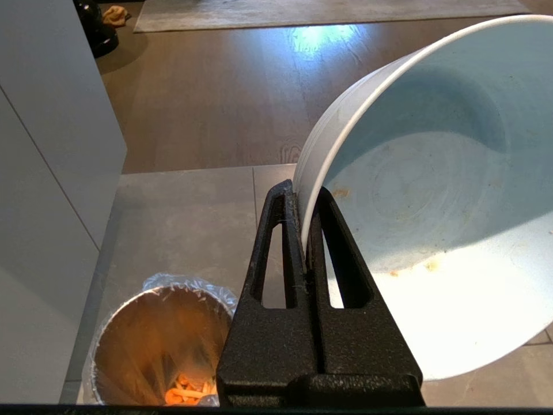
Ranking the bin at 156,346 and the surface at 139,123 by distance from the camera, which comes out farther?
The surface at 139,123
